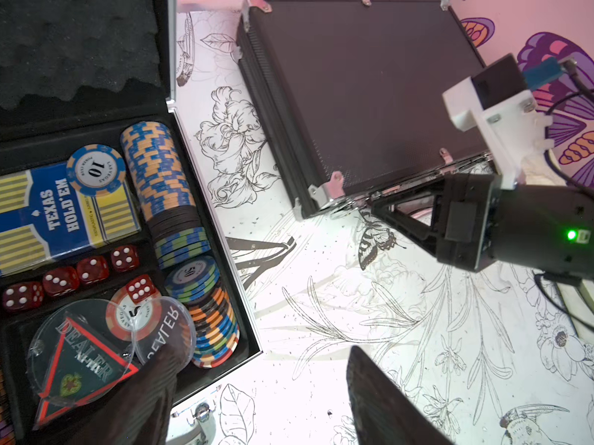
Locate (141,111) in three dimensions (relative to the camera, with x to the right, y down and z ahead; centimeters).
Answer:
(-12.1, -8.1, 17.7)

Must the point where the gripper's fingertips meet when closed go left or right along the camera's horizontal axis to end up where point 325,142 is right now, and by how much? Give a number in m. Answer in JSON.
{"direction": "right", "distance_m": 0.036}

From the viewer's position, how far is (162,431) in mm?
78

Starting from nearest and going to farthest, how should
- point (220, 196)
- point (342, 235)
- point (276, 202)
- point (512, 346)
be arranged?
point (220, 196), point (276, 202), point (342, 235), point (512, 346)

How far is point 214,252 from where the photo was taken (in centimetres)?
19.1

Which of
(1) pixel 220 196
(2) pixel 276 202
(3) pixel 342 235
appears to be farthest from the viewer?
(3) pixel 342 235

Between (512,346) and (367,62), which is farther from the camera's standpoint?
(512,346)

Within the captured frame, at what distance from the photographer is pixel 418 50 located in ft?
0.974

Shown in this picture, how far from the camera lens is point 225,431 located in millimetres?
185

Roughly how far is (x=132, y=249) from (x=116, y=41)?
128 millimetres

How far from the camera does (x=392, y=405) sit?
7.0 centimetres

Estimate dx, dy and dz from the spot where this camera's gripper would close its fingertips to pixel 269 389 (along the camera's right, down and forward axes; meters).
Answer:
(-0.011, 0.079, 0.111)

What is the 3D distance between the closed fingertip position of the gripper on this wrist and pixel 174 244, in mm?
105

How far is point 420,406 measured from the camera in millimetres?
260

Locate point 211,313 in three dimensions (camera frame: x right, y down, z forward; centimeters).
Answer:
(-6.0, 5.9, 16.8)

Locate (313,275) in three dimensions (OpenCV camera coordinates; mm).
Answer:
(13, 48, 248)

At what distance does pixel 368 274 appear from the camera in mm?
274

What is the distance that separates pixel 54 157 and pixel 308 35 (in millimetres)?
236

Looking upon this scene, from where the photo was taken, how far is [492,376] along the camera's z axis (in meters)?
0.305

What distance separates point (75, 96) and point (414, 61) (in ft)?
1.058

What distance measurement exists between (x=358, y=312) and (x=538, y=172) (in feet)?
1.167

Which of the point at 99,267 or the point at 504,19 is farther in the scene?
the point at 504,19

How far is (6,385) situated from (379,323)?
28.6 cm

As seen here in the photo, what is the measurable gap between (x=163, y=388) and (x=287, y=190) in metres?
0.202

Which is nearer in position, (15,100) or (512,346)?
(15,100)

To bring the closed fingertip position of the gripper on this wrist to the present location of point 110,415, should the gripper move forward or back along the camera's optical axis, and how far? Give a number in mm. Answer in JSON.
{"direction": "back", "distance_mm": 37}

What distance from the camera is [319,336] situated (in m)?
0.235
